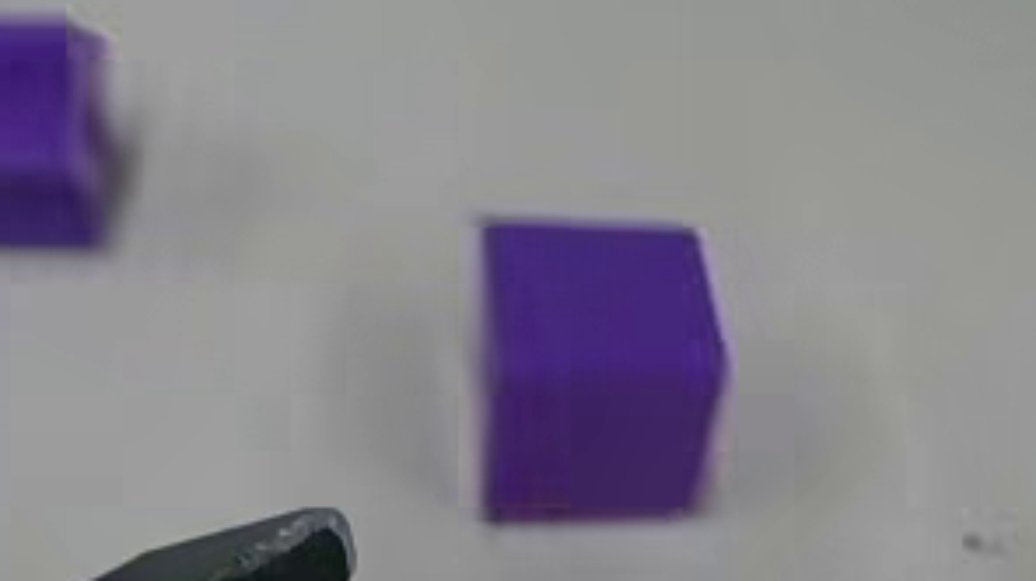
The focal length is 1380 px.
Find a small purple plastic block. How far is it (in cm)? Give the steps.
Pixel: (607, 362)
Opposite edges: (605, 229), (605, 516)
Apparent size = 516 - 229 = 287 px
True size ≈ 3.6 cm
Depth = focal length * true size / apparent size = 1380 * 3.6 / 287 = 17.3 cm
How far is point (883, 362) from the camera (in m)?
0.201
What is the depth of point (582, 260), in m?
0.169
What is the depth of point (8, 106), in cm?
19.1
